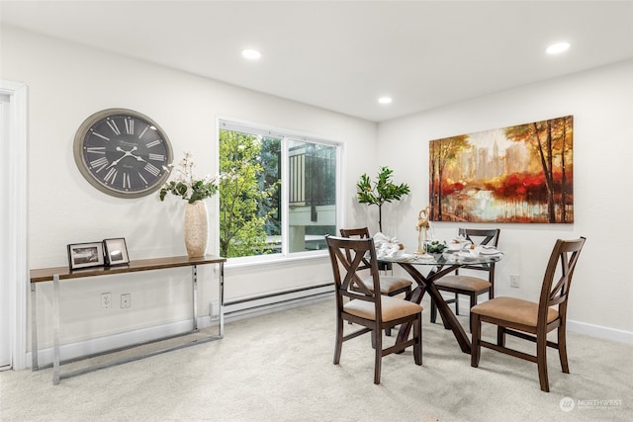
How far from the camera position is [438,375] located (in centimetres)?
246

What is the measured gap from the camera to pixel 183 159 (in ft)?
10.9

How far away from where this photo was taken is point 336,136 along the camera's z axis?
15.7ft

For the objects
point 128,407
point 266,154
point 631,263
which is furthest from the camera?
point 266,154

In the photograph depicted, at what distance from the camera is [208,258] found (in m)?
3.09

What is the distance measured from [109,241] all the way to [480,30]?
3298 mm

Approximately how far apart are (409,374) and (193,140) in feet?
9.21

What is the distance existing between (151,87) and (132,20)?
776 mm

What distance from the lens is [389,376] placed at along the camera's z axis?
245 cm

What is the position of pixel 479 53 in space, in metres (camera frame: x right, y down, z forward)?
(1.39, -1.34, 2.97)

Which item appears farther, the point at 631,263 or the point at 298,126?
the point at 298,126

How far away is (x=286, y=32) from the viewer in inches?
104

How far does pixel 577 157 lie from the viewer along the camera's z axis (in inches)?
133

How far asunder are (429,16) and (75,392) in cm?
342

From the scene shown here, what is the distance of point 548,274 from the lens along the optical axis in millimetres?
2193

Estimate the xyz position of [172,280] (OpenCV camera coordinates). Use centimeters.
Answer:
(-136, 65, 329)

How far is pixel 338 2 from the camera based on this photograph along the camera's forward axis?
2.25 m

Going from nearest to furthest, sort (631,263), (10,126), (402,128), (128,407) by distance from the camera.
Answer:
(128,407), (10,126), (631,263), (402,128)

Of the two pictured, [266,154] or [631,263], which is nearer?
[631,263]

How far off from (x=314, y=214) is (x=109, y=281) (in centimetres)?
252

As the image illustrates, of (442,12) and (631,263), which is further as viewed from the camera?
(631,263)

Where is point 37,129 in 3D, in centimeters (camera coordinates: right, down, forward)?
(-211, -61, 263)

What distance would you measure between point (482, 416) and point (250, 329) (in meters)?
2.15
